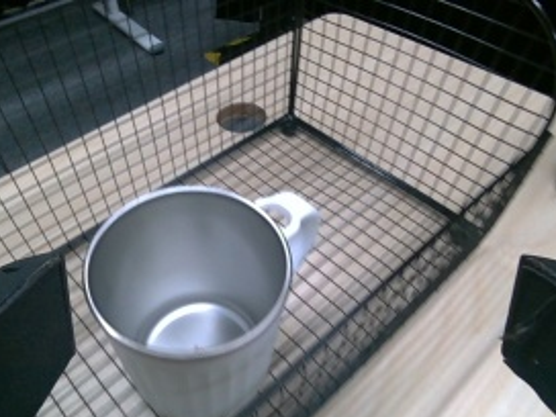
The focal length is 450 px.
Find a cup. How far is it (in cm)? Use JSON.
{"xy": [195, 260], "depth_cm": 25.6}
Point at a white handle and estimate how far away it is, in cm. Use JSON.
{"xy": [285, 205], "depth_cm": 22.5}
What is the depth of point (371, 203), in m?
0.36
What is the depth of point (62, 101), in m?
1.53
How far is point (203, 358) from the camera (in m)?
0.17
